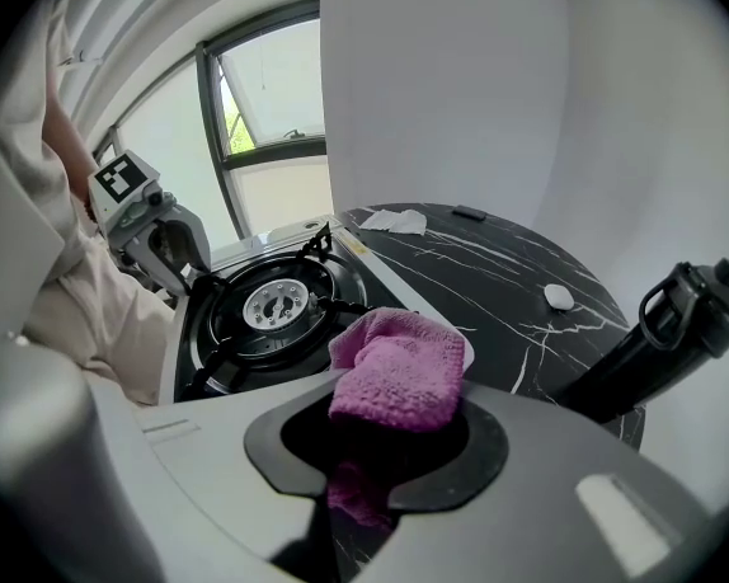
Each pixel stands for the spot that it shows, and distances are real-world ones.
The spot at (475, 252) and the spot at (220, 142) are 161.4 centimetres apart.
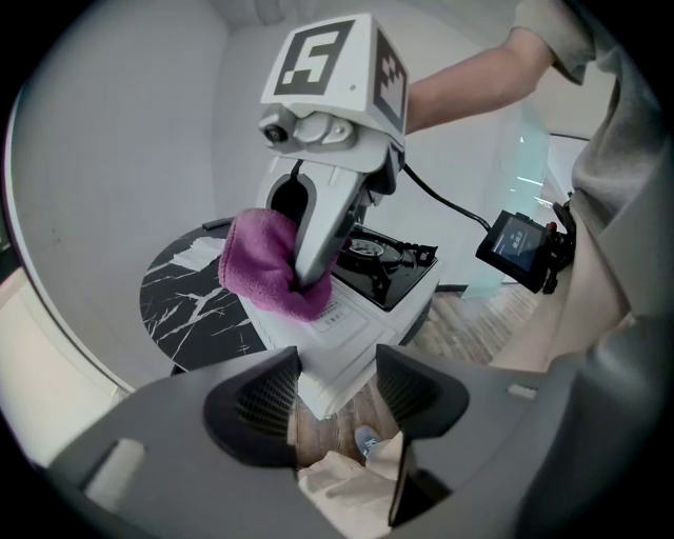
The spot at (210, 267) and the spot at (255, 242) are 28.6 centimetres apart.
